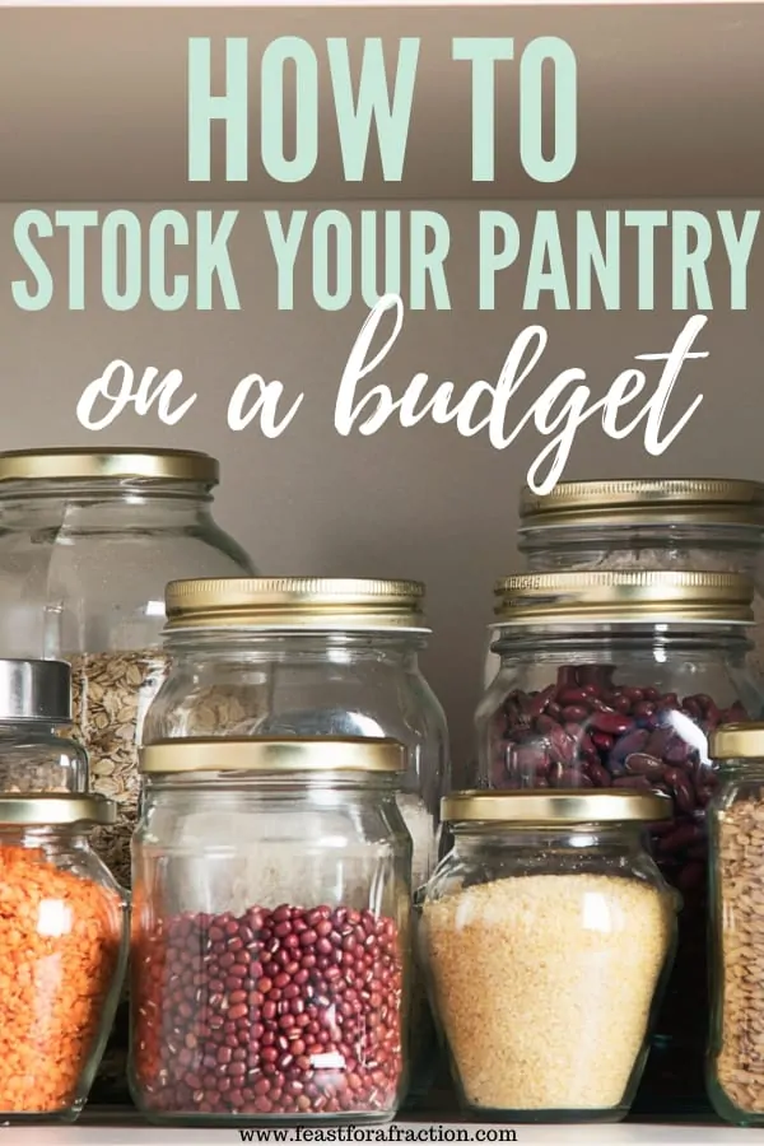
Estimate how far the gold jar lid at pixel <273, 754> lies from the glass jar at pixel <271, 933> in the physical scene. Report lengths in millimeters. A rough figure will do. 56mm
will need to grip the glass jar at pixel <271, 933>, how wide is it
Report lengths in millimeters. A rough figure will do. 87mm
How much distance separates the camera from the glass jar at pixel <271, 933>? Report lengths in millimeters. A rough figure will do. 923mm
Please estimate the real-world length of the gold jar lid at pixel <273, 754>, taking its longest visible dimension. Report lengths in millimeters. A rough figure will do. 84mm
